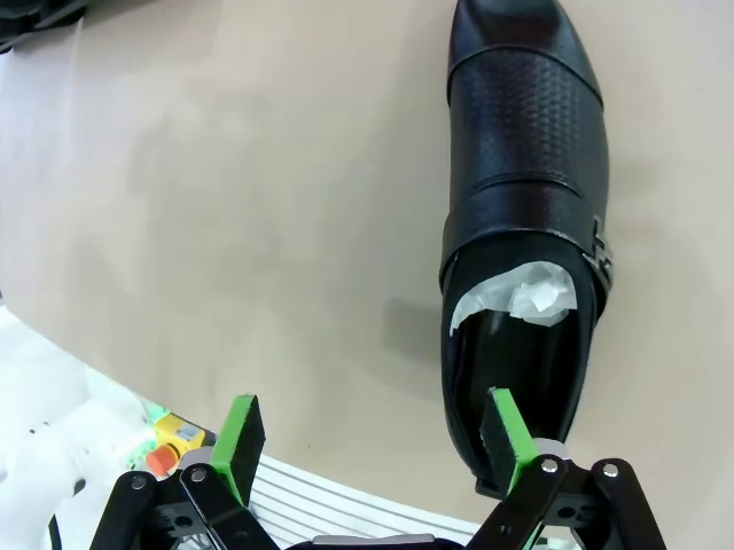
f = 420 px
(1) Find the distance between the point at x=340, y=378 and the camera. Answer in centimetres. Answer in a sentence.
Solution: From where the picture was taken, the point at x=340, y=378 is about 29.4 cm away.
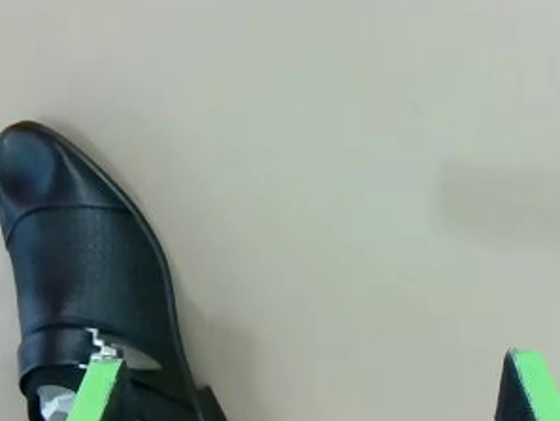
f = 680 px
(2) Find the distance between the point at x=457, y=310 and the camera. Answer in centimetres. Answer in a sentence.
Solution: From where the picture was taken, the point at x=457, y=310 is about 36.0 cm away.
